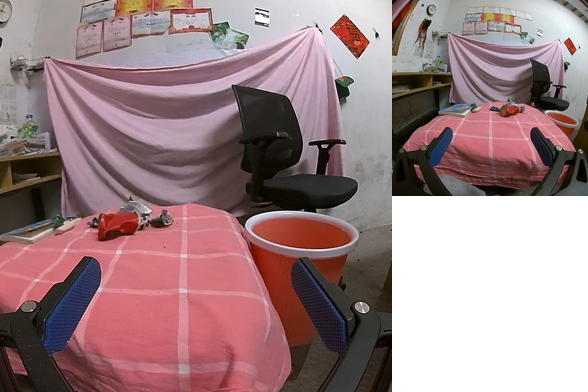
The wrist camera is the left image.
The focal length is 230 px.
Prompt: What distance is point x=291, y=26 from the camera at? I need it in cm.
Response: It's roughly 112.9 cm from the lens.

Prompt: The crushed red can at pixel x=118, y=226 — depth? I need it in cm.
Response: I'd say 38.9 cm.

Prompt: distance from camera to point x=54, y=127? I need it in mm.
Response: 1115 mm, roughly.

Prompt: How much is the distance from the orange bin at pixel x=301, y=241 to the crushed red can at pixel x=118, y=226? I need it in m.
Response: ~0.482 m

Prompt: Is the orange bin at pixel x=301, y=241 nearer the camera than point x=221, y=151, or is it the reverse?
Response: The nearer one is the orange bin at pixel x=301, y=241.

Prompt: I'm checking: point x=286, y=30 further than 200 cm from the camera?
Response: No

